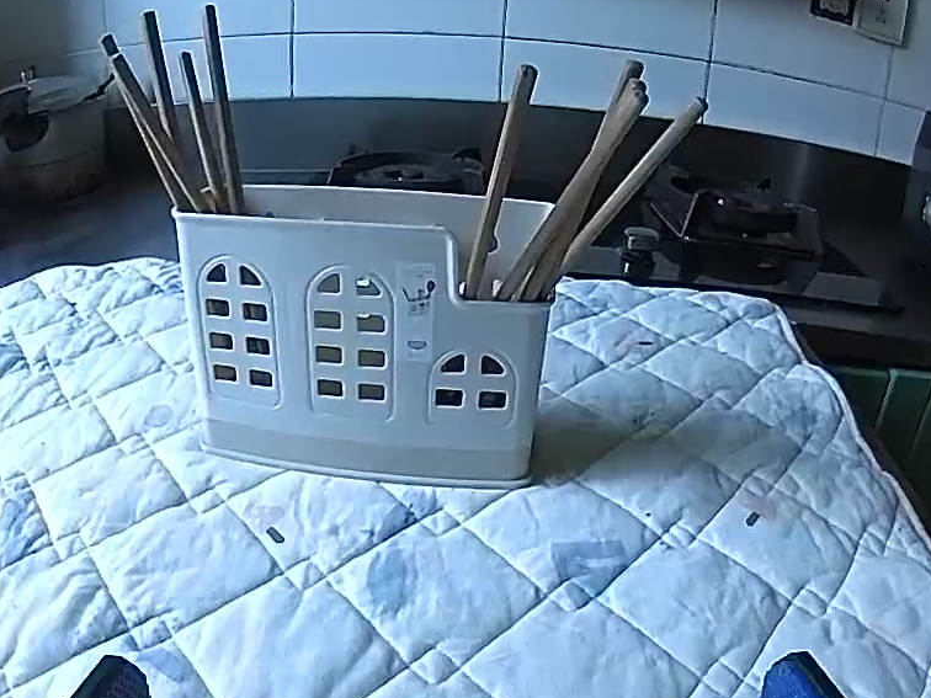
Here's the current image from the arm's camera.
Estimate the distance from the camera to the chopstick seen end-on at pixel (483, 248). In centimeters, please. Roughly 33.4 centimetres
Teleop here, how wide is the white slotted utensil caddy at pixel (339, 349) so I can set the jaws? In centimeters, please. Roughly 18.7 centimetres
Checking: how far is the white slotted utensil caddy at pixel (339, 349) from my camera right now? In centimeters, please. Roughly 38.0 centimetres
